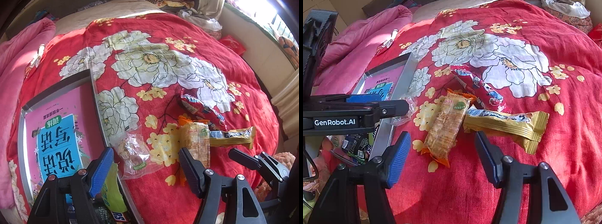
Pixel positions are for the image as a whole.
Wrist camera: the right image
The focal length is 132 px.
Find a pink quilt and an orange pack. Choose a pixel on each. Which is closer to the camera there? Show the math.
Pink quilt: at (359, 35), depth ≈ 66.4 cm
Orange pack: at (447, 124), depth ≈ 16.6 cm
Compare the depths: 16.6 < 66.4
Closer: orange pack
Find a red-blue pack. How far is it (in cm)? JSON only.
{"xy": [479, 86], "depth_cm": 17.2}
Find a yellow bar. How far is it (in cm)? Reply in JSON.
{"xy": [507, 123], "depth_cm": 10.8}
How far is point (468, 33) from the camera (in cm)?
31.5
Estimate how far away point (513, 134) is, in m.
0.101
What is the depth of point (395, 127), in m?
0.235
